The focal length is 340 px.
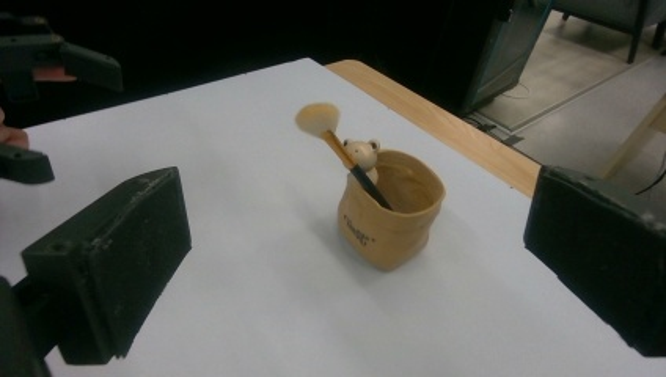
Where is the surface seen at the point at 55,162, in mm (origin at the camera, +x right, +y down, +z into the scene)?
(-306, -28, 374)

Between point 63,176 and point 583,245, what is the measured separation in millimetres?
445

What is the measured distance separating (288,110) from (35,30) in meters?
0.28

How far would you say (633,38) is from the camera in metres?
2.53

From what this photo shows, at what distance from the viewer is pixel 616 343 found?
0.863 feet

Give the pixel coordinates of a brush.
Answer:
(338, 148)

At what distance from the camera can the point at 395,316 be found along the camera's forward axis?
0.888 feet

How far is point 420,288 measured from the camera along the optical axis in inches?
11.43

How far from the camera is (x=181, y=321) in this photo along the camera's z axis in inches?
10.19

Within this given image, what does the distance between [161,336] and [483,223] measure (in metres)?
0.30

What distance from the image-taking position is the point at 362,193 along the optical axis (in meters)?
0.26

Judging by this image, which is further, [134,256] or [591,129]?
[591,129]

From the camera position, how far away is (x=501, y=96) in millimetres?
2056

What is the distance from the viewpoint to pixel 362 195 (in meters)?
0.26

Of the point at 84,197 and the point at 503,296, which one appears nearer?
the point at 503,296

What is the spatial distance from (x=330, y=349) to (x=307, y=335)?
2.0 centimetres

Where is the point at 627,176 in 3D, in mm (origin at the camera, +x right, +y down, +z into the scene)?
(1347, -53, 1547)

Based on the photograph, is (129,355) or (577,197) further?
(129,355)
